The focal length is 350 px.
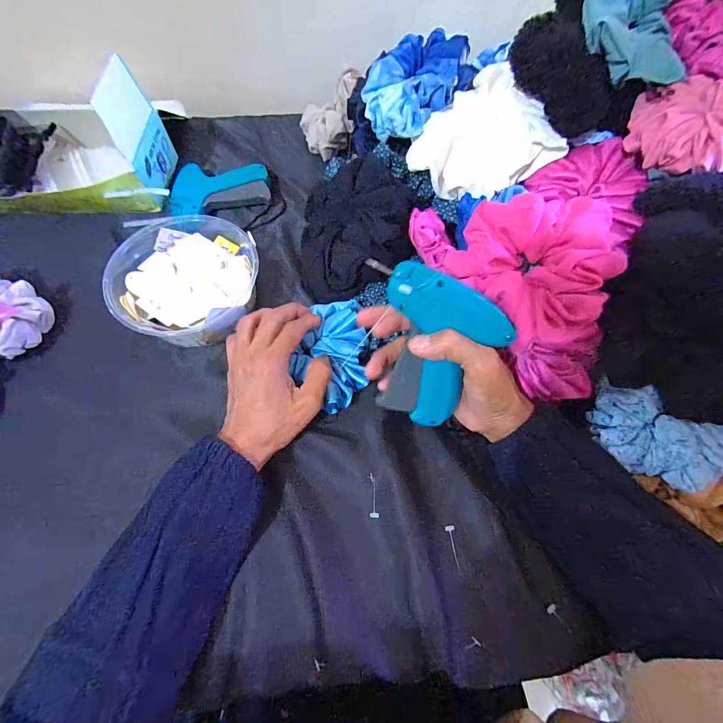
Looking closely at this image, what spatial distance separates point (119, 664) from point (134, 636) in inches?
0.58

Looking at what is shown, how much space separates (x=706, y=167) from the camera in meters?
0.268

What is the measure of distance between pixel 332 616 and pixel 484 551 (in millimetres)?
136

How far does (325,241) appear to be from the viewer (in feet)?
1.272

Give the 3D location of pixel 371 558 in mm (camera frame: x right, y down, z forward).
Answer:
(8, 161, 290)

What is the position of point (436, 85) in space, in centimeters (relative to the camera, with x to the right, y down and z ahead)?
(7.3, -26.8, 34.4)

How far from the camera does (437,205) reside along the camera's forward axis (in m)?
0.392

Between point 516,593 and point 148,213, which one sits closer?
point 516,593

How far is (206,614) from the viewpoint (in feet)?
0.876

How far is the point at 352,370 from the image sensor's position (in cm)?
34.6

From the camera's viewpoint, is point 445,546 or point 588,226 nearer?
point 588,226

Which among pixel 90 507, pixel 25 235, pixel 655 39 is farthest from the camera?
pixel 25 235

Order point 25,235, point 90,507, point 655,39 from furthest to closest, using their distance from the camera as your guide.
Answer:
point 25,235 → point 90,507 → point 655,39

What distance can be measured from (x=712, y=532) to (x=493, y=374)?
213 mm

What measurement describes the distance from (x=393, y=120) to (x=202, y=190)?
25.1cm

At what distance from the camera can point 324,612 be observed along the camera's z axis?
277 millimetres

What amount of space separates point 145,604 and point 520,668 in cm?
27.6

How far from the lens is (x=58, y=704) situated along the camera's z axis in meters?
0.209

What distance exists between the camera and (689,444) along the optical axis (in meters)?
0.255

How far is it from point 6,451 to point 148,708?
0.272m

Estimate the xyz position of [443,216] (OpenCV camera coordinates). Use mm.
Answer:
(91, -161, 394)

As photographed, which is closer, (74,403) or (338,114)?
(74,403)

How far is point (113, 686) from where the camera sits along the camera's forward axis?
0.217 meters
